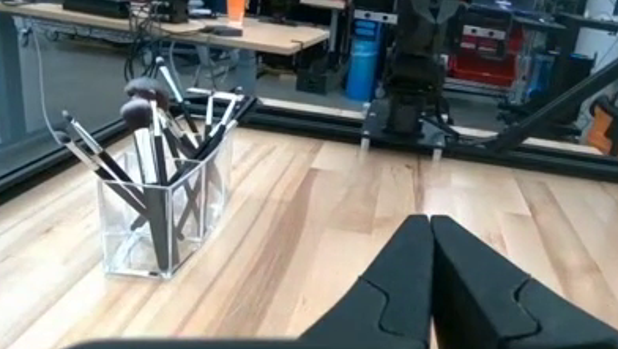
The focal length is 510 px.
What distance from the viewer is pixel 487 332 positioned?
2.51 inches

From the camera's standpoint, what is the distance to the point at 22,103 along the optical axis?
279.9 cm

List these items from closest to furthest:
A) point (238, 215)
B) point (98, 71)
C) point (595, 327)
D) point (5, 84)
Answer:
1. point (595, 327)
2. point (238, 215)
3. point (5, 84)
4. point (98, 71)

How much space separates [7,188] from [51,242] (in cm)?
10.4

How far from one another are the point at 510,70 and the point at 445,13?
12.312 ft

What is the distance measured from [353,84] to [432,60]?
3528 mm

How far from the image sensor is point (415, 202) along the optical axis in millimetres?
585

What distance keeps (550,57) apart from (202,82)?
2478mm

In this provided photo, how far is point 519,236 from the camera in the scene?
528mm

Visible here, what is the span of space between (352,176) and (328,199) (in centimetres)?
8.1

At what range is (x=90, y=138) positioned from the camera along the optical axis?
16.04 inches

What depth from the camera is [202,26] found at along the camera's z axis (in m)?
2.094

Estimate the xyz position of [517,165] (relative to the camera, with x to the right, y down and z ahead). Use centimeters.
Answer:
(31.1, -1.4, 72.4)

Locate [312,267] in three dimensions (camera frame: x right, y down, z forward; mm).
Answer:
(5, 80, 448)

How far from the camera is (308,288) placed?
42.1 cm

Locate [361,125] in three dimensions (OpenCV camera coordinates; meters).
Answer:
(0.086, -0.078, 0.803)

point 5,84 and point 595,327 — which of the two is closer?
point 595,327

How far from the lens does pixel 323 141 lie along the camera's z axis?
76.0 cm

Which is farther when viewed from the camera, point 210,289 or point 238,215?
point 238,215

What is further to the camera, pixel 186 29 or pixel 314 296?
pixel 186 29

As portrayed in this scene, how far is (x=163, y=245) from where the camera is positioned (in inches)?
16.88

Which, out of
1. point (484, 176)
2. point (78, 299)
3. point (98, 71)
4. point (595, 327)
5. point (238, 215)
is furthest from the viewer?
point (98, 71)

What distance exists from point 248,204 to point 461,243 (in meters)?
0.471
